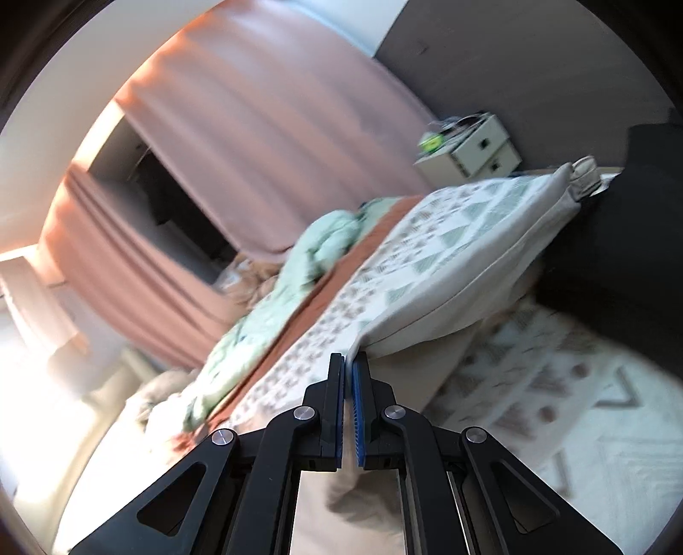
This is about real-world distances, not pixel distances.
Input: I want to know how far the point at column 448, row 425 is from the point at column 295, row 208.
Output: 1.27 m
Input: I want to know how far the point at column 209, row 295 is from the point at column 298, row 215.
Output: 0.62 m
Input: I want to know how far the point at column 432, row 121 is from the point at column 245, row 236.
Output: 1.19 m
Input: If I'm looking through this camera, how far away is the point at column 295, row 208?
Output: 1.29 m
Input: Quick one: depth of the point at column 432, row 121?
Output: 1.16 m
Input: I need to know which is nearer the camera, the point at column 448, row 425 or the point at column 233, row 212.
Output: The point at column 448, row 425
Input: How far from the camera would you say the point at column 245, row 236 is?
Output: 1.24 m
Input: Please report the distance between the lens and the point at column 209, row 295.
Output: 1.26 m
